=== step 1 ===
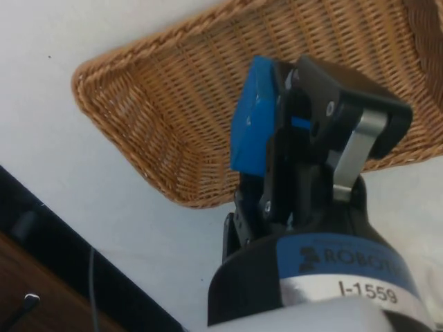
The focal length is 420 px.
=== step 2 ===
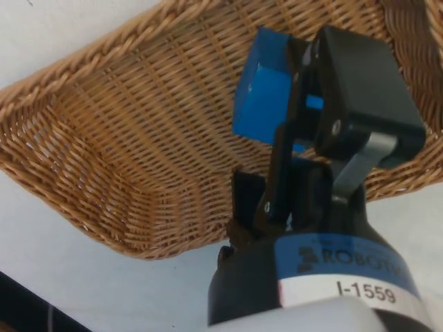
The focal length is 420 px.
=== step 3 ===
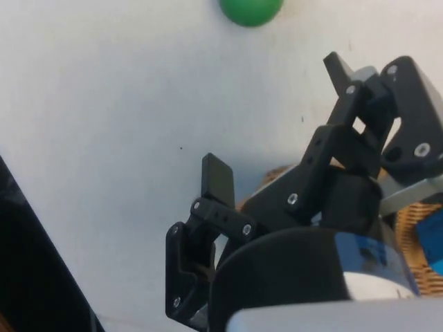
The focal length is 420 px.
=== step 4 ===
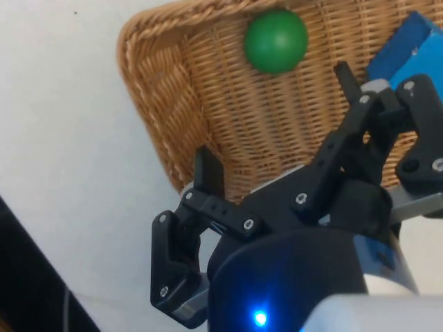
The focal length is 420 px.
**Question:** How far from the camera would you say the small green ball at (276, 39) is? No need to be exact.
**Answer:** Roughly 0.29 m.

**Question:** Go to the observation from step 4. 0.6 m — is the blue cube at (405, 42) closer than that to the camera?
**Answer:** yes

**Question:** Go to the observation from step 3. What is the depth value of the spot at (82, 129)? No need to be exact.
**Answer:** About 0.39 m from the camera.

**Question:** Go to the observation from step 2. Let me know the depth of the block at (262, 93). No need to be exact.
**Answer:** It's about 0.24 m away.

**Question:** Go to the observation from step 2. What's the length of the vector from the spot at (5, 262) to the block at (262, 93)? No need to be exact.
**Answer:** Approximately 0.42 m.

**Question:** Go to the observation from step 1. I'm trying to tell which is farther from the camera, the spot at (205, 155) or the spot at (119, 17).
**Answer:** Probably the spot at (205, 155).

